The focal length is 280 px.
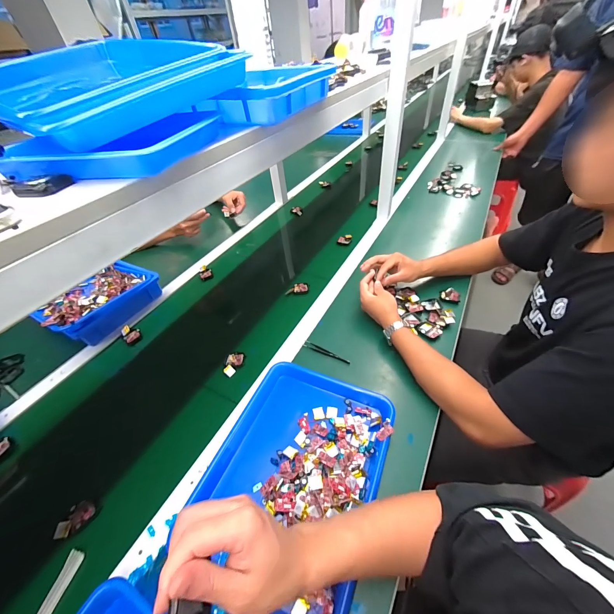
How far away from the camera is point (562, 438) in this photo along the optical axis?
38.4 centimetres

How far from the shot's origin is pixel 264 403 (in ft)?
1.721

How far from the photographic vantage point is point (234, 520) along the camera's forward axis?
0.706 ft

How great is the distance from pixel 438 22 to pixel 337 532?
6.310 ft

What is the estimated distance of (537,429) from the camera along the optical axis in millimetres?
389

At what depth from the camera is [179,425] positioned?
55.0 cm

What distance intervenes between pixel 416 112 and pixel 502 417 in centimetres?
264.4

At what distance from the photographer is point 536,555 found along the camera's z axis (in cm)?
21.8

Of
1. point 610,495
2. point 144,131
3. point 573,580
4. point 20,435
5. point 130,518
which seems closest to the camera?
point 573,580

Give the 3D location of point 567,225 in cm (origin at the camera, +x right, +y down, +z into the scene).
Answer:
(50.6, -15.8, 54.2)

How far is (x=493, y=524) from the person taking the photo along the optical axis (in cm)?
26.8

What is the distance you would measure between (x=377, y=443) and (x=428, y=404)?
127 mm

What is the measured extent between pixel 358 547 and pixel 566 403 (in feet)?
1.077

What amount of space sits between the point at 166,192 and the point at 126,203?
0.150ft

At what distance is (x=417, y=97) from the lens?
84.78 inches

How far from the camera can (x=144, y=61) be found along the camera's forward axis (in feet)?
1.646

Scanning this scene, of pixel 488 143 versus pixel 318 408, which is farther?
pixel 488 143

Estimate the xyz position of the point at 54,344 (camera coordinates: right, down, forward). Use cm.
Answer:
(-66.1, 9.8, 73.0)

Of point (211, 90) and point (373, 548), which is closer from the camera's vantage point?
point (373, 548)

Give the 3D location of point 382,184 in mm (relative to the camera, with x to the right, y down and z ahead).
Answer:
(241, -388, 883)

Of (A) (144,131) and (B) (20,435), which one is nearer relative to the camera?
(A) (144,131)

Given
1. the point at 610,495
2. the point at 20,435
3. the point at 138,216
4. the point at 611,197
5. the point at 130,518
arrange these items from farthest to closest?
the point at 610,495 > the point at 20,435 > the point at 130,518 > the point at 611,197 > the point at 138,216

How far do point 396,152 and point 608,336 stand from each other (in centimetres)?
68.5
